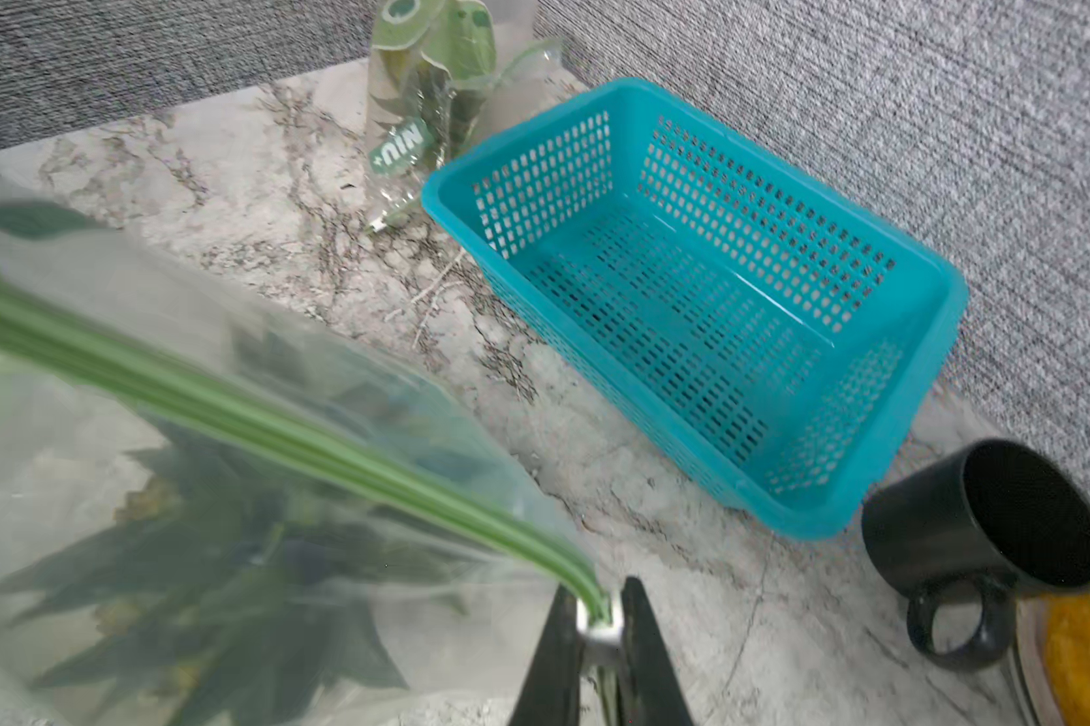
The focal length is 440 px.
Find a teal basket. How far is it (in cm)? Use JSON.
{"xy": [754, 316], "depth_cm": 43.3}
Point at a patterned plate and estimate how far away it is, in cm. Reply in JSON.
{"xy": [1037, 702], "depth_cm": 26.9}
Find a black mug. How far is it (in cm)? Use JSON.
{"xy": [937, 514], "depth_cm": 26.8}
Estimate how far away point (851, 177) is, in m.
0.437
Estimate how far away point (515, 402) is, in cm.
36.6
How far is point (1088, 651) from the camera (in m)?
0.265
